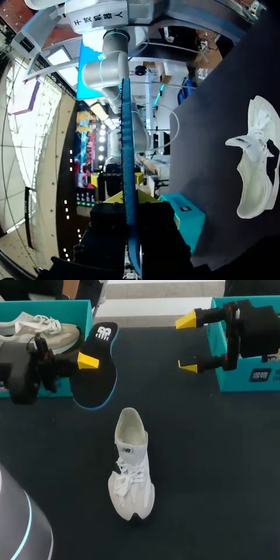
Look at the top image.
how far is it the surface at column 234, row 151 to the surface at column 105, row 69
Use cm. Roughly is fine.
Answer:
I get 54 cm.
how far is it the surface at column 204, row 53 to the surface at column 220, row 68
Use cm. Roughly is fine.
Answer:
I get 163 cm.
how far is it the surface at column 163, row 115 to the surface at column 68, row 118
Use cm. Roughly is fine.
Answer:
I get 471 cm.
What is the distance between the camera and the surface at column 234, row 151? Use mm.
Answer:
The surface at column 234, row 151 sits about 336 mm away.
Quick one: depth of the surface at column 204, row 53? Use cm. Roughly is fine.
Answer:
Depth: 139 cm.
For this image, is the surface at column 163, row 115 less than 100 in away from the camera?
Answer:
no
